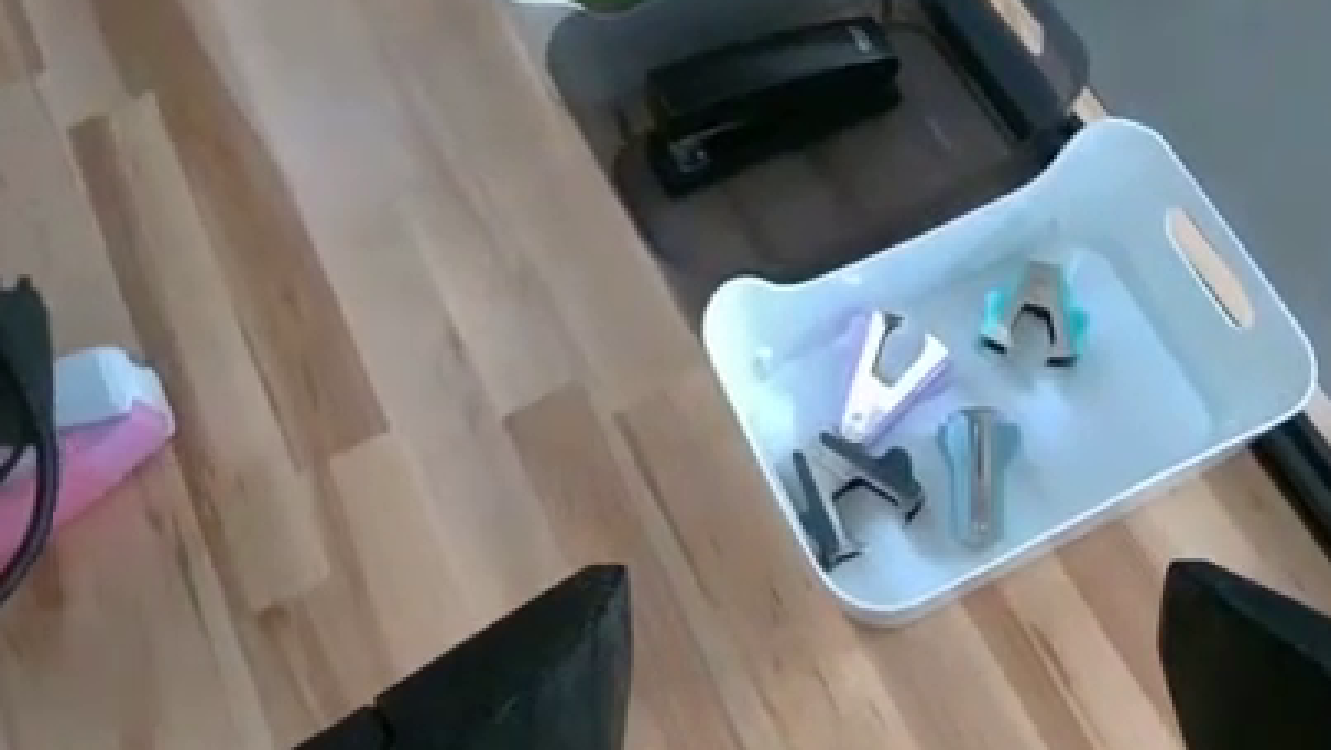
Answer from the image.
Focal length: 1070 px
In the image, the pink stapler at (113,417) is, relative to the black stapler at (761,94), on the left.
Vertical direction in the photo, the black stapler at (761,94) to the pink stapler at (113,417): down.
